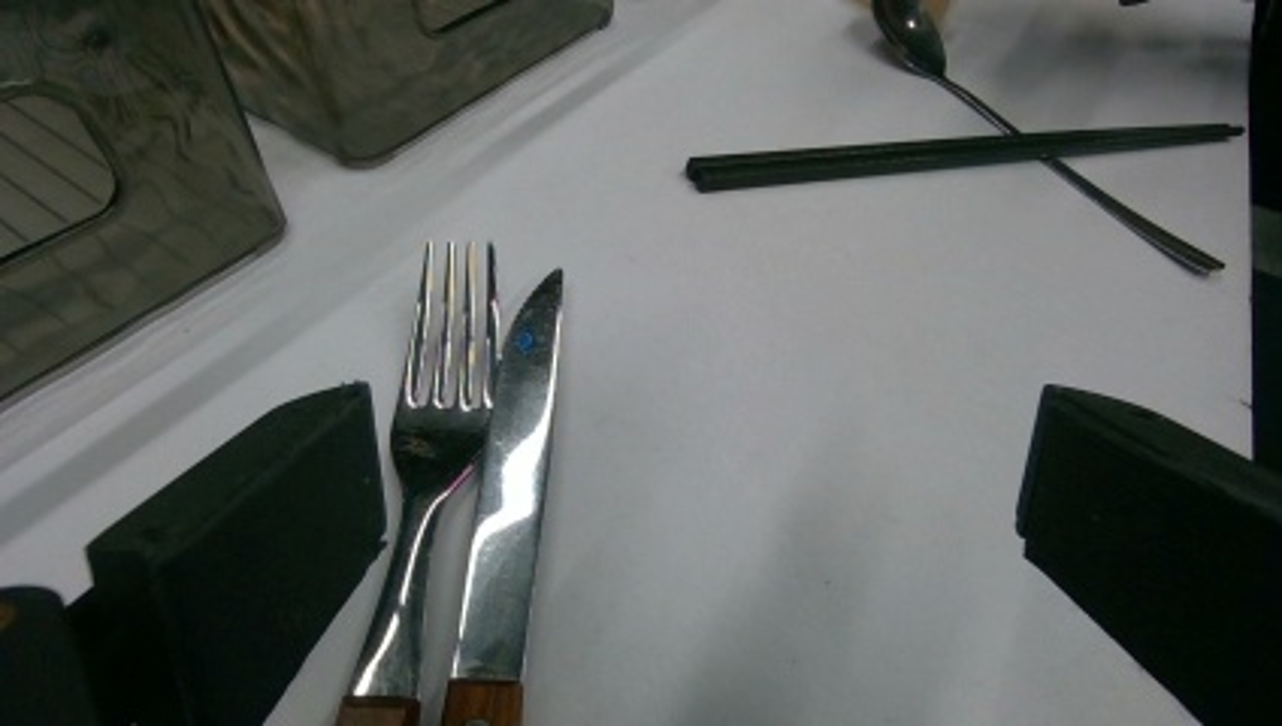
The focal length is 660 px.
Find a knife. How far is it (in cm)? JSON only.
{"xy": [482, 691], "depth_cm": 11.5}
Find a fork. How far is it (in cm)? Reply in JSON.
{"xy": [442, 400], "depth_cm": 15.8}
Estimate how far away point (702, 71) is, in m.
0.272
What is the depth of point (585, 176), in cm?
22.1
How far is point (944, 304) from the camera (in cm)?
19.7
